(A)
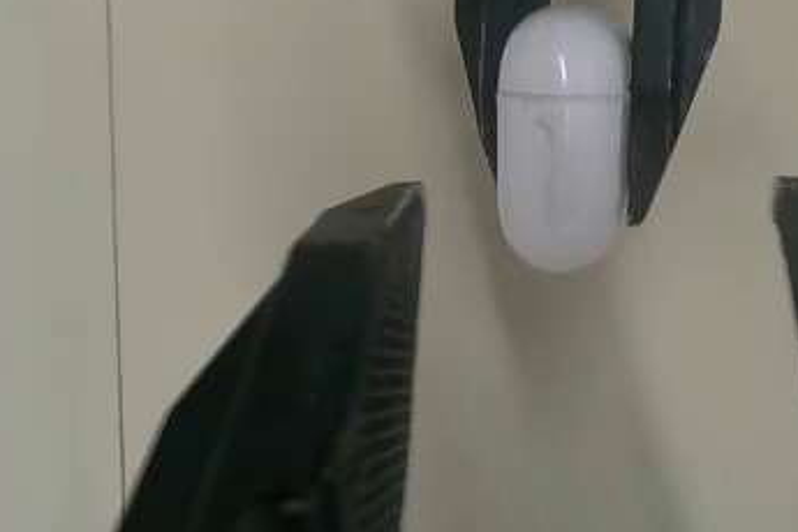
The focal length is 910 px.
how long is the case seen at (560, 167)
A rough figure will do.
2 inches
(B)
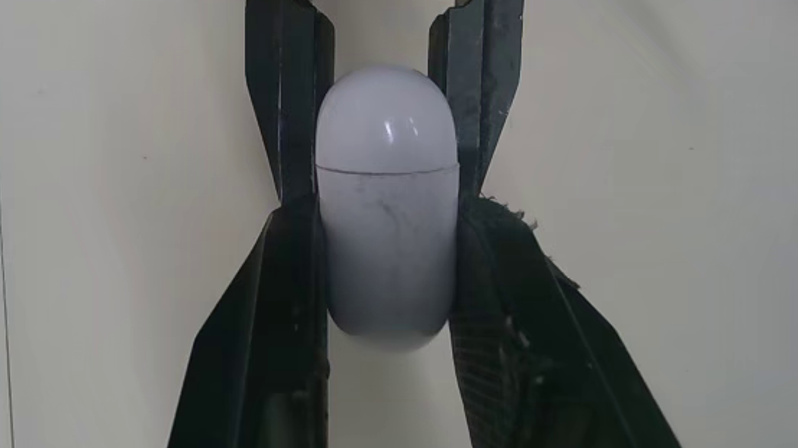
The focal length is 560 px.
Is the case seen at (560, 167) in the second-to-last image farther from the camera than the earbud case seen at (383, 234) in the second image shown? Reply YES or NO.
YES
